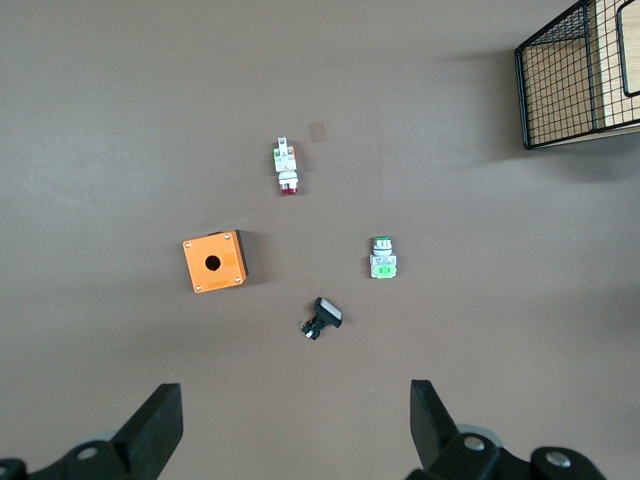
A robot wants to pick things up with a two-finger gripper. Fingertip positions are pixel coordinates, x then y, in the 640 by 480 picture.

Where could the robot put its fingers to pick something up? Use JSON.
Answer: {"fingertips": [[270, 168], [301, 163]]}

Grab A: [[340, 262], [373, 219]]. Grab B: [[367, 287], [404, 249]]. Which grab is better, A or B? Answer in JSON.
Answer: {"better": "B", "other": "misses"}

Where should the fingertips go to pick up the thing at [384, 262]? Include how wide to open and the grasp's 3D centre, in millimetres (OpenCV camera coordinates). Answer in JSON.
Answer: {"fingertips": [[363, 256], [399, 255]], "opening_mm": 58, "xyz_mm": [93, 18, 620]}

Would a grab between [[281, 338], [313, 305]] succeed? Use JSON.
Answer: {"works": false, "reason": "finger_hits_object"}

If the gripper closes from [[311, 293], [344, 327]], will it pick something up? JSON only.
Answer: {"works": true}

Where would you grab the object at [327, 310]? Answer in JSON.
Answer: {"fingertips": [[301, 334], [337, 304]]}

